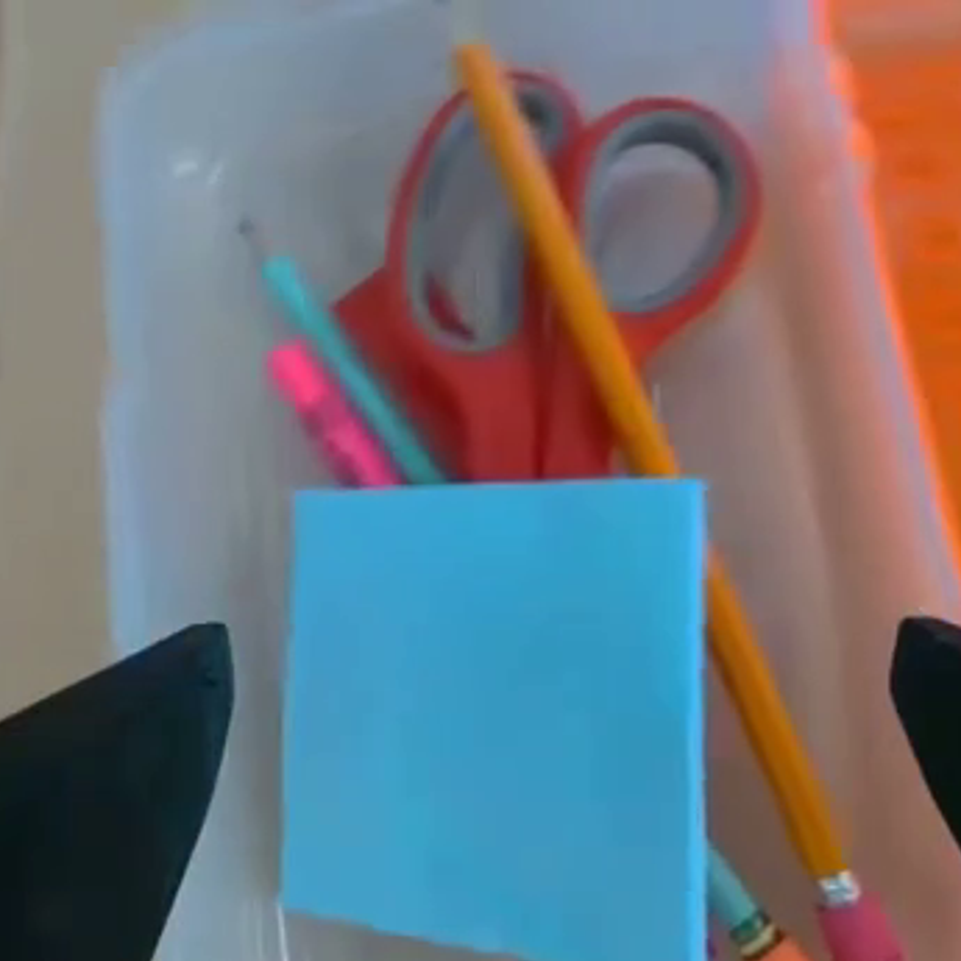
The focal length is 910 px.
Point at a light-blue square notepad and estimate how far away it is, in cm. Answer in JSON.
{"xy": [494, 642], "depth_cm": 14.6}
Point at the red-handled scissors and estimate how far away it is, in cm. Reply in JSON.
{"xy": [488, 385], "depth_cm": 17.3}
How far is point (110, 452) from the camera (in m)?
0.192
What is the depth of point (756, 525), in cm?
17.6
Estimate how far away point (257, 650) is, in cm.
18.0
